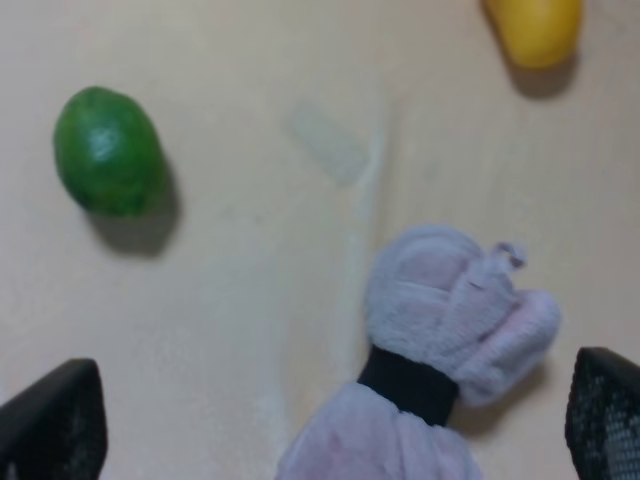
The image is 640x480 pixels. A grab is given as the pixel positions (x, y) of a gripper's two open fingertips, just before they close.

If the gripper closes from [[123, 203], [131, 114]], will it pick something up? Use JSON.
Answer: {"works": false, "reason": "too_narrow"}

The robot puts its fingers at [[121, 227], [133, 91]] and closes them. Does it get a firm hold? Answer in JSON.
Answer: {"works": true}

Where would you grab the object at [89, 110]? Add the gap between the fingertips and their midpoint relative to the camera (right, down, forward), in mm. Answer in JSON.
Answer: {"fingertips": [[44, 157], [182, 156]], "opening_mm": 84, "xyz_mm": [-127, -54, 377]}

